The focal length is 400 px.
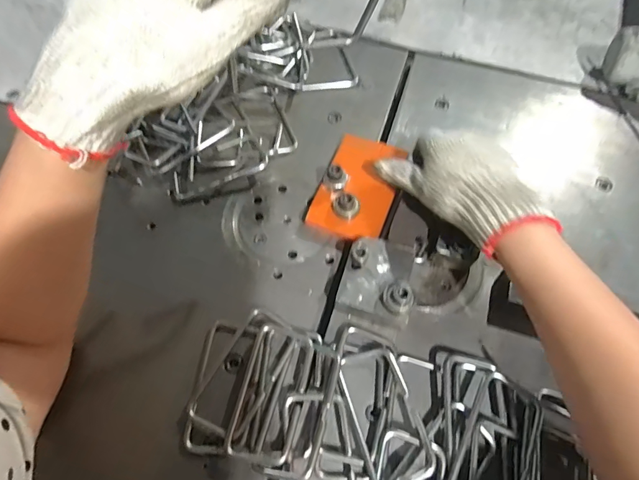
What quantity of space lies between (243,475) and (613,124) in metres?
0.554

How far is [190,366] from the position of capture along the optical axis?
34.9cm

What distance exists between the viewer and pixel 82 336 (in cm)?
35.0

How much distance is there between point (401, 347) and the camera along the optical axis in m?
0.359

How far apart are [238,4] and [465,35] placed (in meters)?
0.462

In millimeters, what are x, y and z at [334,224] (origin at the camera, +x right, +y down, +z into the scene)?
(15, -16, 407)

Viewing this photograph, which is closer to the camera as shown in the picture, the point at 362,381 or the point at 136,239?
the point at 362,381

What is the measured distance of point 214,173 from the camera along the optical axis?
1.462 feet

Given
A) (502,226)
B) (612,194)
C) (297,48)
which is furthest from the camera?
(297,48)

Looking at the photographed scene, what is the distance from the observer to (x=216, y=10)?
0.686 feet

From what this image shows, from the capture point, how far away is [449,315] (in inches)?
14.62

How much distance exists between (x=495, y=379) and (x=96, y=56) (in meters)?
0.358

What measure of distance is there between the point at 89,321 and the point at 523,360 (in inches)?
15.13

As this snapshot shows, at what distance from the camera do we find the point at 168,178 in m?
0.435

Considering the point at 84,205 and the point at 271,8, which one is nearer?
the point at 271,8

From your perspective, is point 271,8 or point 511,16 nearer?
point 271,8

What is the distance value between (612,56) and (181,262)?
0.574m

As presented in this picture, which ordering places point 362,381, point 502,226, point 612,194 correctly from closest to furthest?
point 502,226 → point 362,381 → point 612,194

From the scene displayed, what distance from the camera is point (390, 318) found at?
1.122 ft

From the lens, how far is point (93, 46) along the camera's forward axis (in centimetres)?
18.7

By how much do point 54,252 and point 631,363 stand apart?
37.3 cm

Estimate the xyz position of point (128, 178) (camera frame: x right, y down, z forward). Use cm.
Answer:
(-21.3, -6.9, 44.6)

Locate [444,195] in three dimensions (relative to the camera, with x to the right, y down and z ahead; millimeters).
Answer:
(106, -38, 339)
